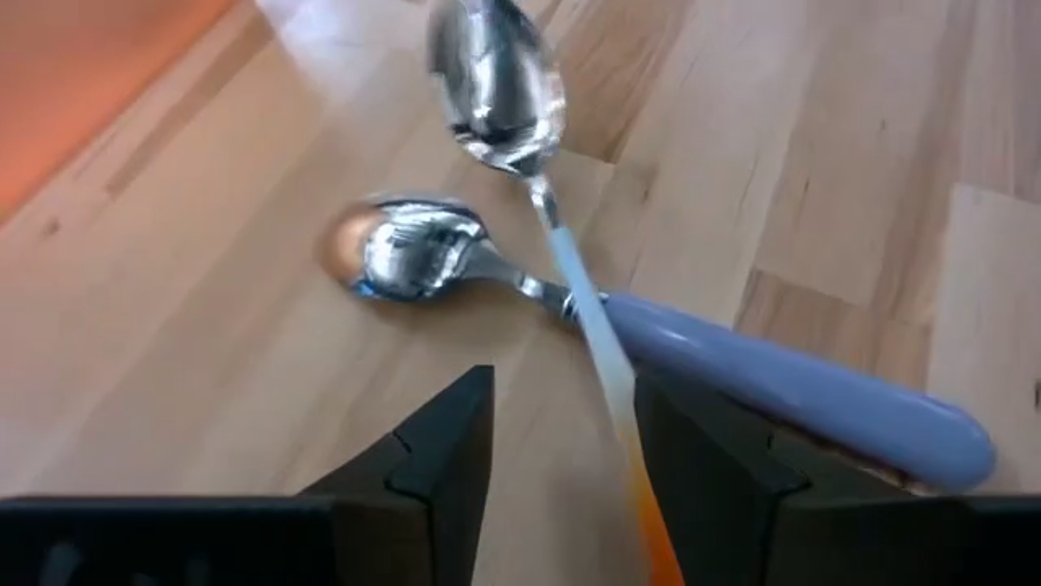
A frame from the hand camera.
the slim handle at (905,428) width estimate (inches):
0.6
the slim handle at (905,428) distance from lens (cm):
10.8
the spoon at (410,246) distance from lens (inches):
5.4
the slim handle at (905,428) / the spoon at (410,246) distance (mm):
119
